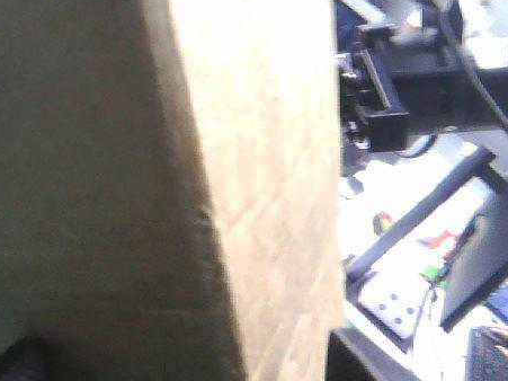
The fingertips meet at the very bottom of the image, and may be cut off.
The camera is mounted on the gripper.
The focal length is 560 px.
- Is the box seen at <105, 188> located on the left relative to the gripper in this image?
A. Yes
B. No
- A. Yes
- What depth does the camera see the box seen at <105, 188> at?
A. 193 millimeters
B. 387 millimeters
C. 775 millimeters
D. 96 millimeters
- D. 96 millimeters
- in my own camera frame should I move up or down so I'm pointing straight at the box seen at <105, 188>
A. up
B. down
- A. up
